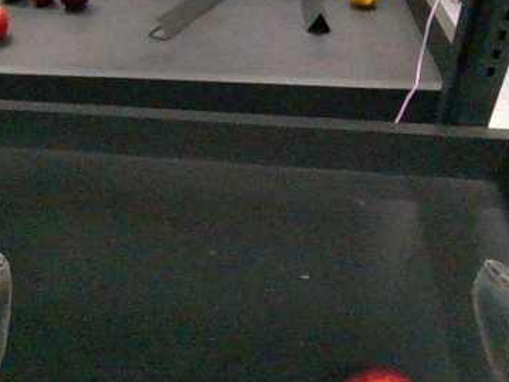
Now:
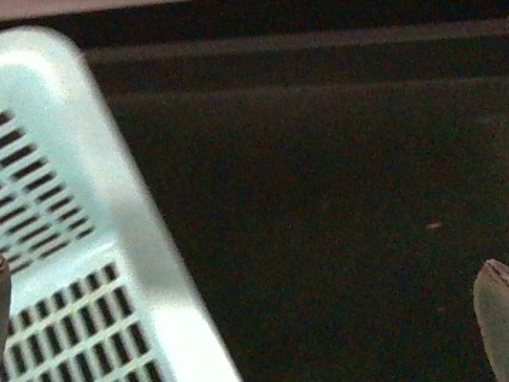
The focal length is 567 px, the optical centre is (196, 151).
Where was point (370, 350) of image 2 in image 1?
[229, 369]
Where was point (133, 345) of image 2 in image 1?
out of view
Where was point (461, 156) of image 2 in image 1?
[336, 226]
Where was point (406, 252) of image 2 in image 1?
[276, 293]
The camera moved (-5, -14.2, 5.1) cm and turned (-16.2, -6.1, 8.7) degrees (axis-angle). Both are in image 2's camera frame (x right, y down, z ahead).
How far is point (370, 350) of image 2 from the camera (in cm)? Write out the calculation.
In image 1: (229, 369)
Lens distortion: small
Corrected for the turn = (229, 369) rotated by (16.2, 6.1, -8.7) degrees = (306, 190)
Disparity in y = 190 - 350 = -160 px
Pixels from centre = 190 - 151 = 39 px
Depth = (focal length * move down - pixels from centre * move ahead) / disparity = (567 * (-14.2) - 39 * 5.1) / (-160) = (-8051.4 - 198.9) / (-160) = -8250.3 / (-160) = 51.6 cm
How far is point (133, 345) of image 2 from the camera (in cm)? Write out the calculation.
In image 1: out of view, so can't triangulate
Depth ~ 38.0 cm
